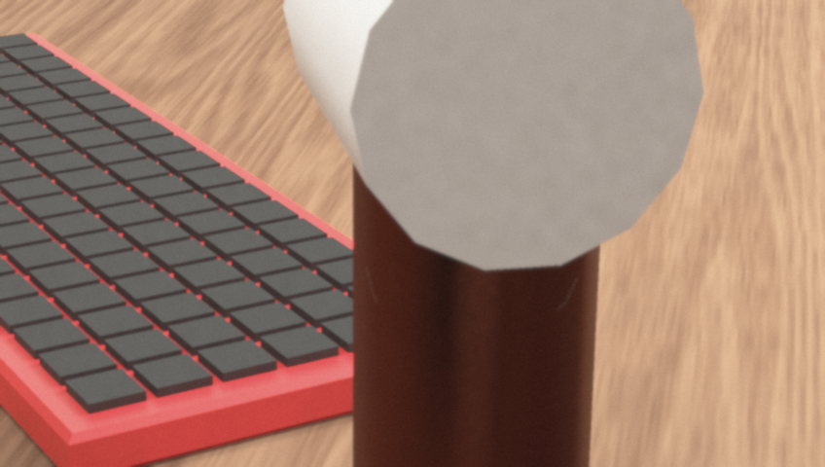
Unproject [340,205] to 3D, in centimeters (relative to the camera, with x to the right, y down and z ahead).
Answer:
(-2.5, -1.0, 69.9)

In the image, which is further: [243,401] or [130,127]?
[130,127]

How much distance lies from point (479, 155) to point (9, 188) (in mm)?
365

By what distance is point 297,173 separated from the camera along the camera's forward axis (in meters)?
0.73

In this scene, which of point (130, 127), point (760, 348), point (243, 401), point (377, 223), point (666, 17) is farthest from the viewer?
point (130, 127)

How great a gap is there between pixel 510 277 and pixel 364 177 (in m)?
0.04

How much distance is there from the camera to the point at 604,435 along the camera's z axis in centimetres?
53.8

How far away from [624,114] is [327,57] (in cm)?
5.1

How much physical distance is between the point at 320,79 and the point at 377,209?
25 millimetres

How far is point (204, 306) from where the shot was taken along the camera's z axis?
0.57m

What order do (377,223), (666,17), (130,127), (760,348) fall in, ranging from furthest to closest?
(130,127), (760,348), (377,223), (666,17)

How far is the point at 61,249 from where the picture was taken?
2.009 ft

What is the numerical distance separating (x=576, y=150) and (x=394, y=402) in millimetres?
61

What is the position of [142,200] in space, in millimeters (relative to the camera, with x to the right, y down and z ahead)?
(-89, -11, 661)

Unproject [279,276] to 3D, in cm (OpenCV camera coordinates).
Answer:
(-3.9, 1.3, 59.4)

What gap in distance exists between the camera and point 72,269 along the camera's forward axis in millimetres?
598

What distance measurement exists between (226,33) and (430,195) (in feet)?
1.93

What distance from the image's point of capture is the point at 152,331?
557mm

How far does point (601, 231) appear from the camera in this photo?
337mm

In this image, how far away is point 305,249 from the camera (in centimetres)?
61.5

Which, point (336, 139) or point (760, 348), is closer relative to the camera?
point (760, 348)

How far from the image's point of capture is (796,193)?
717 mm
